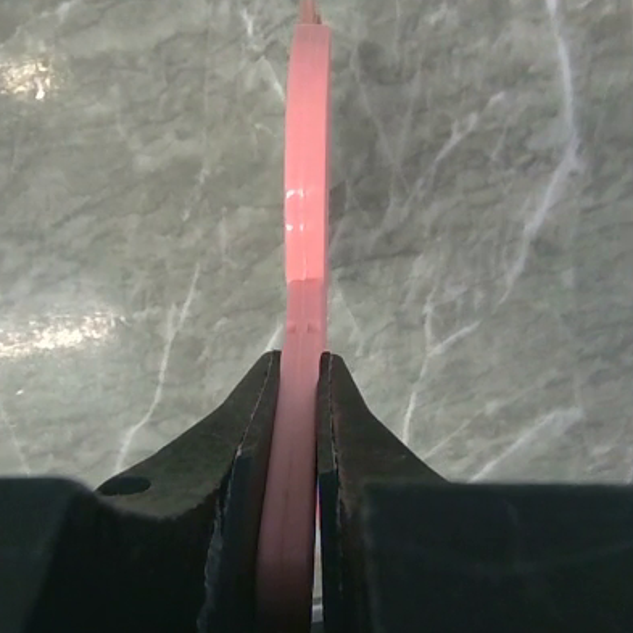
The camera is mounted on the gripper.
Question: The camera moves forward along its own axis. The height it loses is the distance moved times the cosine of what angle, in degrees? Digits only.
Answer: 19

